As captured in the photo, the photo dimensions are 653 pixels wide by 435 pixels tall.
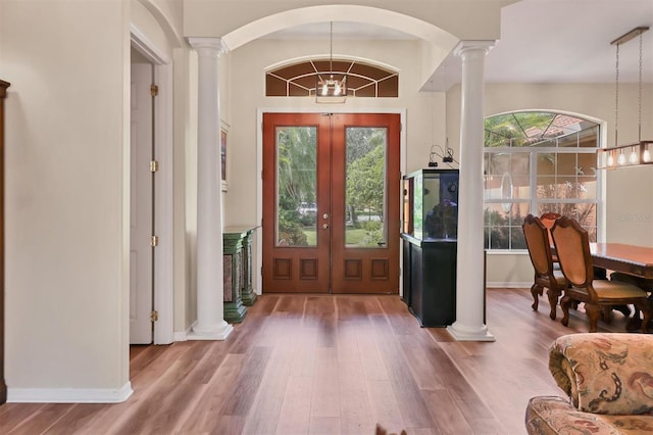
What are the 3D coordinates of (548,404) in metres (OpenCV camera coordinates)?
(0.78, 0.66, 1.61)

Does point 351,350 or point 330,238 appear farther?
point 330,238

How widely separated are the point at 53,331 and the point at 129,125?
1349 mm

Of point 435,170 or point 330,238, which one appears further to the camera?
point 330,238

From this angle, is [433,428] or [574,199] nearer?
[433,428]

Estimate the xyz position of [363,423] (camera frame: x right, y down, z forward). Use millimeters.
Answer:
(208, 1149, 2570)

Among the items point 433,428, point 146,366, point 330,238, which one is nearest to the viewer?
point 433,428

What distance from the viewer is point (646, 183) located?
22.2ft

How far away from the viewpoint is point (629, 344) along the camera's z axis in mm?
1684

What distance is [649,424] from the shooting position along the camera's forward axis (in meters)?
1.51

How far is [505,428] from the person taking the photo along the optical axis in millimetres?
2510

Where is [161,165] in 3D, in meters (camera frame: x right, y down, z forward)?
(-1.43, -0.45, 3.98)

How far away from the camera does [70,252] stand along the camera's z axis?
2.80 metres

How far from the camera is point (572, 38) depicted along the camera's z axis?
5.02 meters

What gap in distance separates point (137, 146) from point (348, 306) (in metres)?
3.00

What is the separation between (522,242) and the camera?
6.90 meters

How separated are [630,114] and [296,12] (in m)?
5.40

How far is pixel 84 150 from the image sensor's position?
2.79 meters

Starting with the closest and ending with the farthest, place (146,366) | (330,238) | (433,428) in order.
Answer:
(433,428), (146,366), (330,238)

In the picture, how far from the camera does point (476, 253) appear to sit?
421 cm

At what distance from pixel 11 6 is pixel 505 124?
20.2ft

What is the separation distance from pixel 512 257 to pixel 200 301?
15.4 feet

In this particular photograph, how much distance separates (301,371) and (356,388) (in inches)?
19.7
